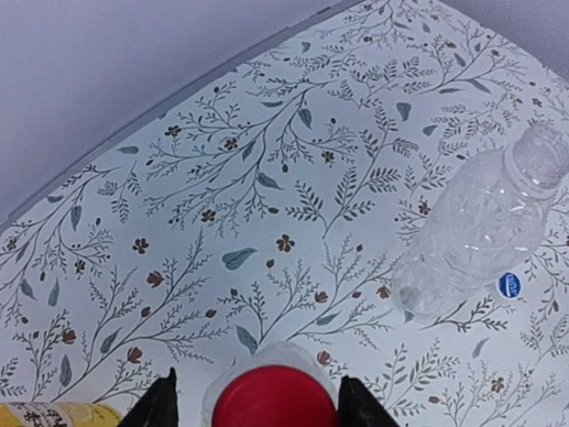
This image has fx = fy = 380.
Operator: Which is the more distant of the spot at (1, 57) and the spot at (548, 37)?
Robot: spot at (548, 37)
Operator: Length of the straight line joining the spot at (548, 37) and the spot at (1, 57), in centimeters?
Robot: 75.2
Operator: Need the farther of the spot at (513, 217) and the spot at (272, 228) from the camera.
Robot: spot at (272, 228)
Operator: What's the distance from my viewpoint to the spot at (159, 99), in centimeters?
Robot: 45.0
